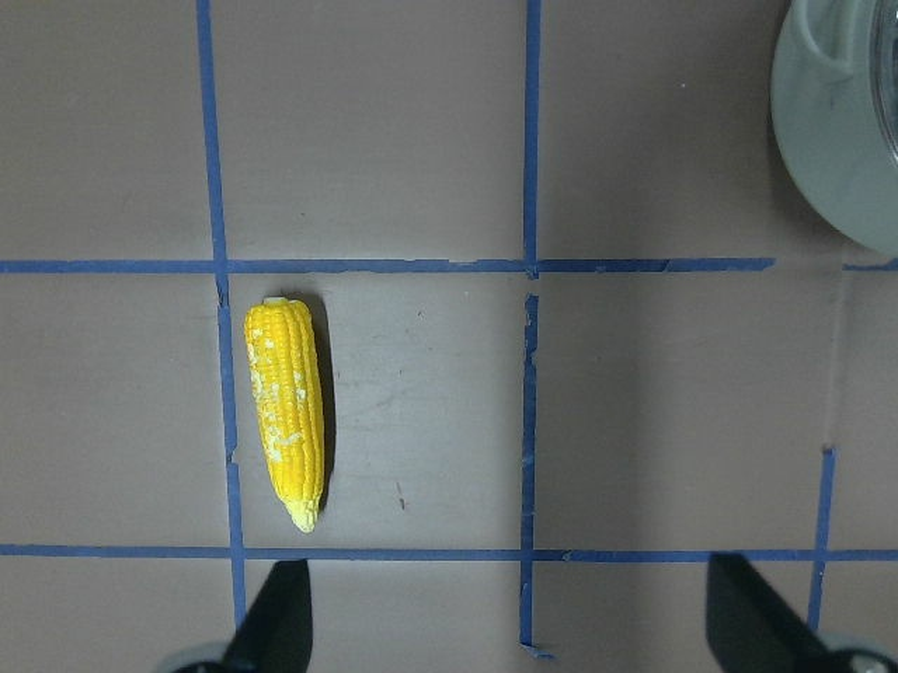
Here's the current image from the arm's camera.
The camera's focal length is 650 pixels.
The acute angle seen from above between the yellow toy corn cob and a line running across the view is 85 deg.
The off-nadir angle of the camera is 10 deg.
